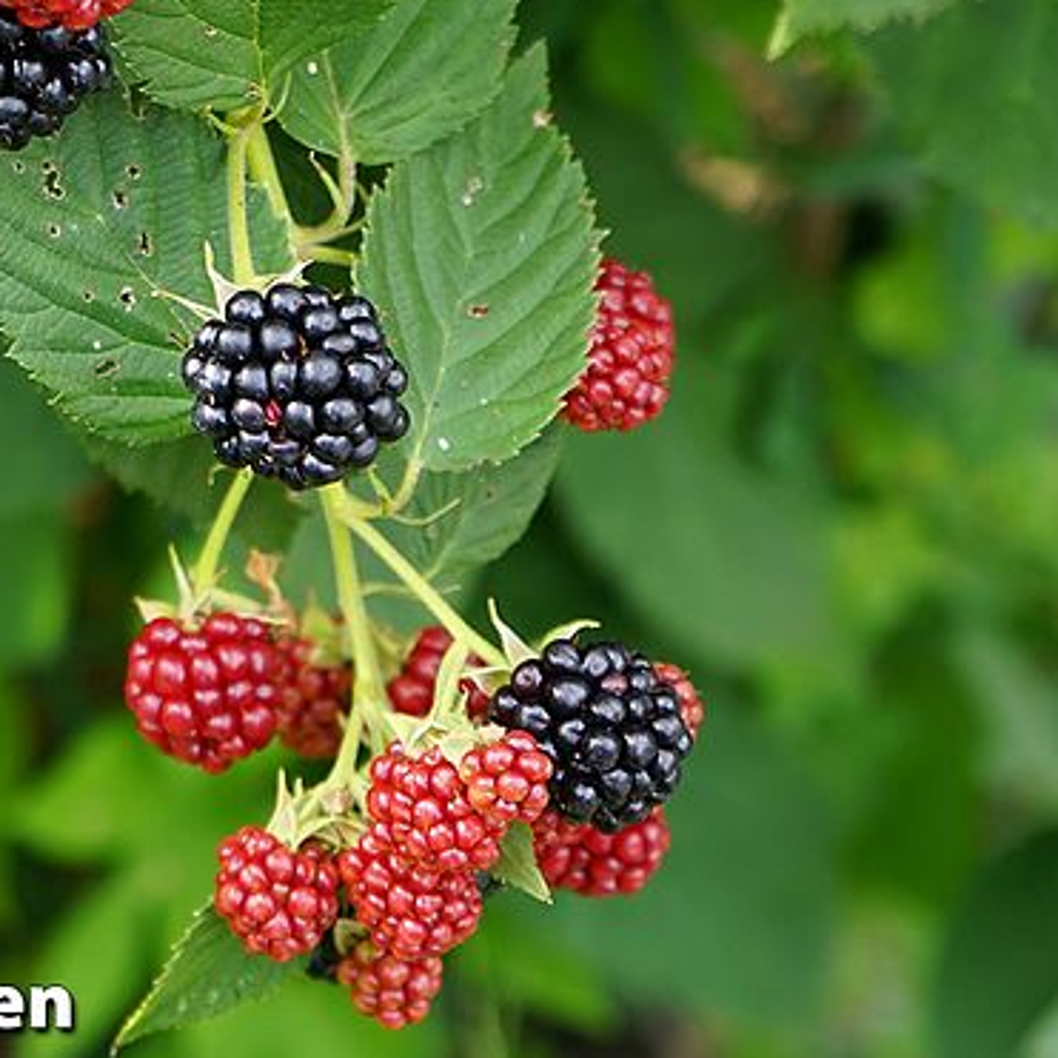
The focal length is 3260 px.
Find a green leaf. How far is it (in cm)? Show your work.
Pixel: (486, 280)
Opposite edges: (471, 466), (520, 67)
Size in the image = √((520 - 471)² + (466 - 67)²) = 402 px
Actual size ≈ 4.3 cm
Depth = focal length · actual size / size in the image = 3260 · 4.3 / 402 = 34.9 cm
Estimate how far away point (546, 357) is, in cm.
33.9
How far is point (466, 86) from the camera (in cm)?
34.4
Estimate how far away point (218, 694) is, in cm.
33.7
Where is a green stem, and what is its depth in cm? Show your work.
Pixel: (352, 631)
Opposite edges: (340, 486), (352, 774)
Size in the image = √((352 - 340)² + (774 - 486)²) = 288 px
Actual size ≈ 3.0 cm
Depth = focal length · actual size / size in the image = 3260 · 3.0 / 288 = 34.0 cm
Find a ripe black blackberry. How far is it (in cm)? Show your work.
Pixel: (295, 383)
Opposite edges: (186, 352), (409, 420)
Size in the image = √((409 - 186)² + (420 - 352)²) = 233 px
Actual size ≈ 2.3 cm
Depth = focal length · actual size / size in the image = 3260 · 2.3 / 233 = 32.2 cm
